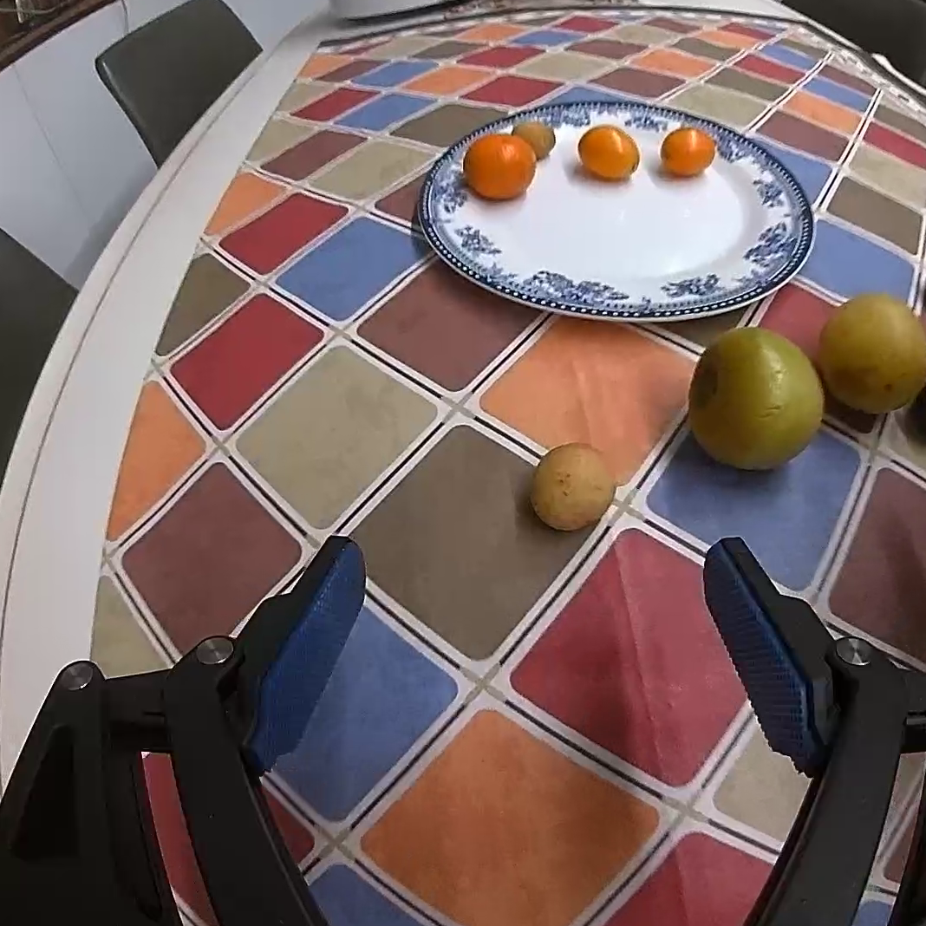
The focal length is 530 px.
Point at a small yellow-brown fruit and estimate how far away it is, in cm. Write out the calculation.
Position in the image: (573, 485)
Opposite edges: (552, 529), (593, 445)
Size in the image = sqrt((593 - 552)**2 + (529 - 445)**2) = 93 px
Physical size ~ 3.0 cm
Depth = focal length * physical size / size in the image = 530 * 3.0 / 93 = 17.1 cm
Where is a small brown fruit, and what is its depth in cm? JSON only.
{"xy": [537, 139], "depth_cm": 29.6}
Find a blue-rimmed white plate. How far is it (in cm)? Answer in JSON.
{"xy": [628, 250], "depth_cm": 25.2}
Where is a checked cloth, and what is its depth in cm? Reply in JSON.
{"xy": [610, 648], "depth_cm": 15.3}
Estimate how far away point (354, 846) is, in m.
0.12
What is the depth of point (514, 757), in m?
0.13
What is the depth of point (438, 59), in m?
0.46
